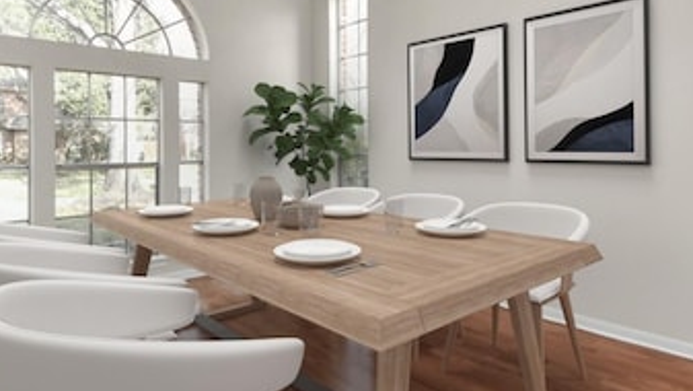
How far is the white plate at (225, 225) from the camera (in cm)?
207.2
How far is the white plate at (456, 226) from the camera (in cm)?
201.4
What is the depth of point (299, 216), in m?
2.113
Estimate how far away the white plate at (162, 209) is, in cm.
258.4
